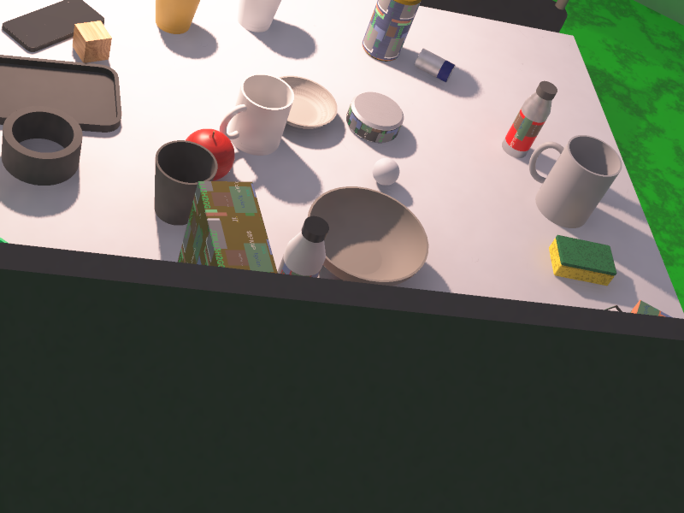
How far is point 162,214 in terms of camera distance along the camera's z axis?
1287mm

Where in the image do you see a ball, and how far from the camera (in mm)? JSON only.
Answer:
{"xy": [386, 171], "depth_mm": 1435}

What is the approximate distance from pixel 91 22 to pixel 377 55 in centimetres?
46.9

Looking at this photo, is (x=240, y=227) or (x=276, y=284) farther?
(x=240, y=227)

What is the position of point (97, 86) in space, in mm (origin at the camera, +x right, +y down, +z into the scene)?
(-348, -242, 1423)

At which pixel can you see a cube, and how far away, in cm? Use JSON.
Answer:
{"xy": [91, 41], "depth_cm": 142.9}

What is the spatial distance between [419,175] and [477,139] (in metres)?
0.156

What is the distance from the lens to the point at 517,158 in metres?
1.599

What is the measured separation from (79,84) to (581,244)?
75.8 centimetres

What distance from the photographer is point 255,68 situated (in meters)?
1.557

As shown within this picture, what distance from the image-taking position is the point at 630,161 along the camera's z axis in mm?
3132

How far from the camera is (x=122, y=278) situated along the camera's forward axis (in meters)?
0.595

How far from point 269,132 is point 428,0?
1271mm

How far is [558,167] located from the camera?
1.480 metres

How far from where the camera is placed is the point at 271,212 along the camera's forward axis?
4.471 feet

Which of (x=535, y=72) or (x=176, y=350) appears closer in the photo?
(x=176, y=350)

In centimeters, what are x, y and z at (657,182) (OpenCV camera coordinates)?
(98.1, -23.0, 309.9)

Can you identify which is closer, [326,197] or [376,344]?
[376,344]

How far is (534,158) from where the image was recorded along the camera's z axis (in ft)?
4.969
